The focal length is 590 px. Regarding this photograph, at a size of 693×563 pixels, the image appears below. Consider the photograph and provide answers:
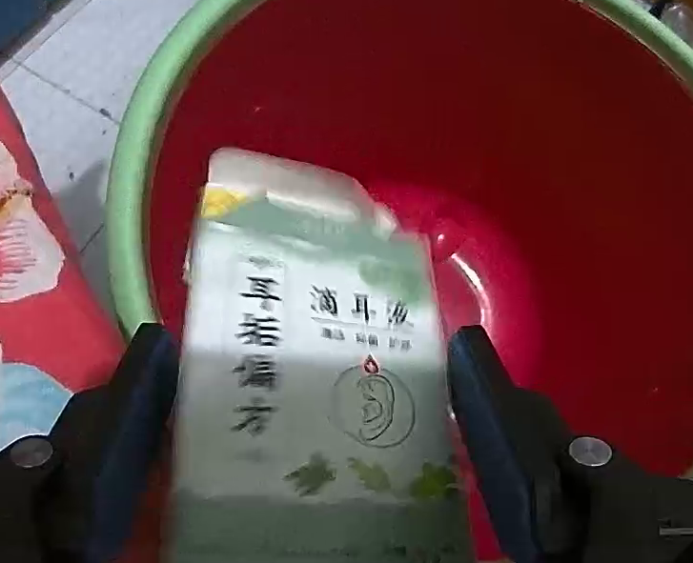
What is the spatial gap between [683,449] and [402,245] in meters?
0.139

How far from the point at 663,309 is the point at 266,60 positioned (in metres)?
0.215

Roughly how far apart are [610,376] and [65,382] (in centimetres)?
26.4

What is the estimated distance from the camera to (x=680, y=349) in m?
0.233

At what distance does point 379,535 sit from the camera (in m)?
0.100

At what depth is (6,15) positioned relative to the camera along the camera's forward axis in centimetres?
69.6

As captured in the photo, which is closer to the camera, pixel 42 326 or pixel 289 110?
pixel 42 326

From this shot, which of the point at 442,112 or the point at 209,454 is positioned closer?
the point at 209,454

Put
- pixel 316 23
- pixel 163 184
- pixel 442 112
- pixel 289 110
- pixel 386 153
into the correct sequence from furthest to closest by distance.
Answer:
1. pixel 386 153
2. pixel 442 112
3. pixel 289 110
4. pixel 316 23
5. pixel 163 184

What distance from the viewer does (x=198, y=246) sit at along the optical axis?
0.115 m

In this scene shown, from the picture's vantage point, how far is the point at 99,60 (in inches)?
31.36

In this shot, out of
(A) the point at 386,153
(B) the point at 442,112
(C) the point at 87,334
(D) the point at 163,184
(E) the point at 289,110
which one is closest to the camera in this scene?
(C) the point at 87,334

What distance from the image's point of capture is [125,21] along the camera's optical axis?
83.1 centimetres

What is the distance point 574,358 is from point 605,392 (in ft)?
0.187

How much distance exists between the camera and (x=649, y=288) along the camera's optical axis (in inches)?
10.65

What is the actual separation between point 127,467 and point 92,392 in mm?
14

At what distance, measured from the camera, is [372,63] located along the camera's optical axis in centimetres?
27.2

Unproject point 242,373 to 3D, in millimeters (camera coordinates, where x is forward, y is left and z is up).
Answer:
(105, 18, -17)

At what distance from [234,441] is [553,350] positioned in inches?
12.44

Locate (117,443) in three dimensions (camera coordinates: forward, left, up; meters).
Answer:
(0.083, 0.034, -0.026)

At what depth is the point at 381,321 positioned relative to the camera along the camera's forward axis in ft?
0.396

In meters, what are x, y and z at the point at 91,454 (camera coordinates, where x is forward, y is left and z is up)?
(0.079, 0.037, -0.027)

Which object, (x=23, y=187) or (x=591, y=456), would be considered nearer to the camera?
(x=591, y=456)
